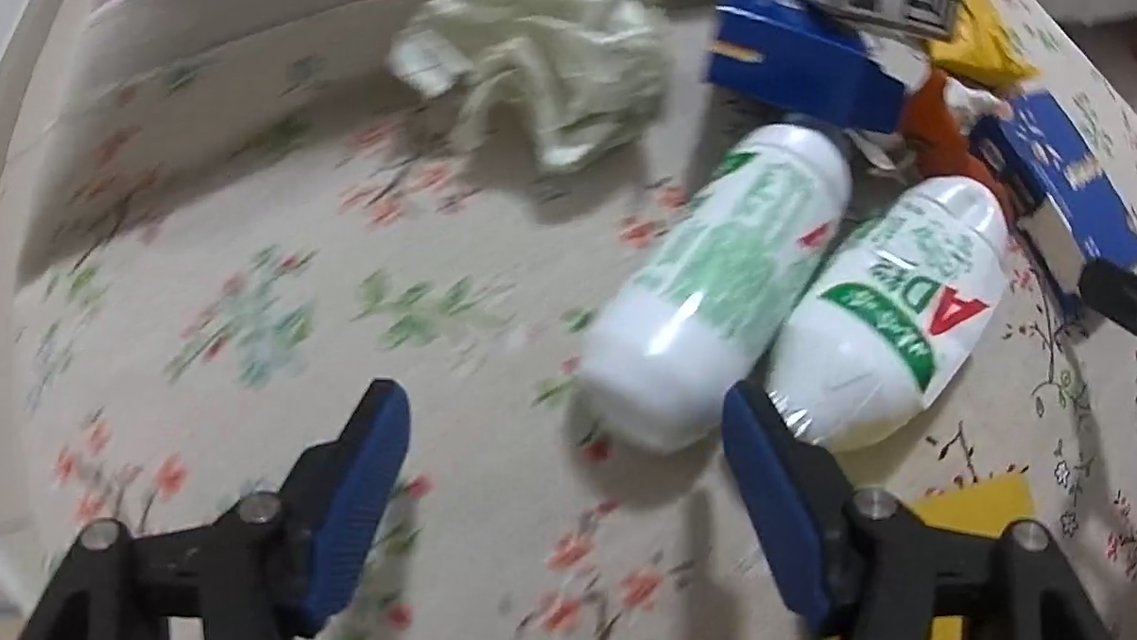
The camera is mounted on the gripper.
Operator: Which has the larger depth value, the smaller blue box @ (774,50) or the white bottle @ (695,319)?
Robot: The smaller blue box
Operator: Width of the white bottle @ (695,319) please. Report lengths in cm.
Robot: 3.6 cm
